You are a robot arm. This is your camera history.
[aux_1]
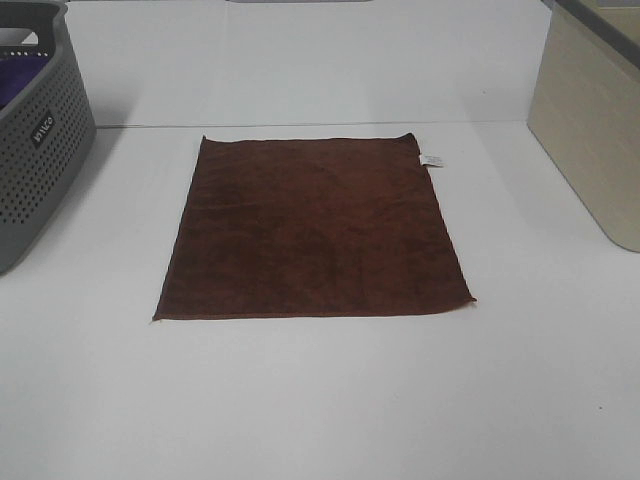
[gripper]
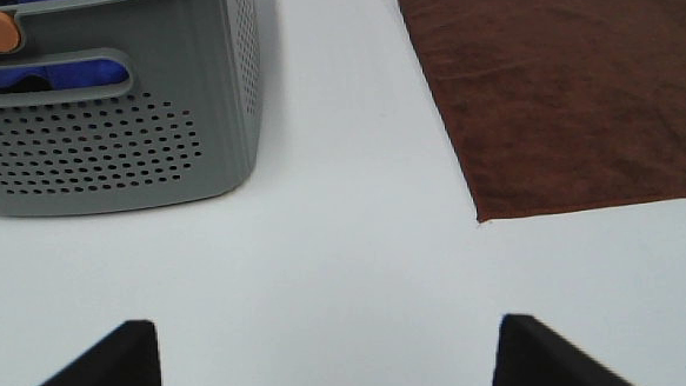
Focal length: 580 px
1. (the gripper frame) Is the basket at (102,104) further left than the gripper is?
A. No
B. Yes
B. Yes
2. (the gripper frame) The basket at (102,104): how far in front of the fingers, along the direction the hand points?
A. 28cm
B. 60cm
A. 28cm
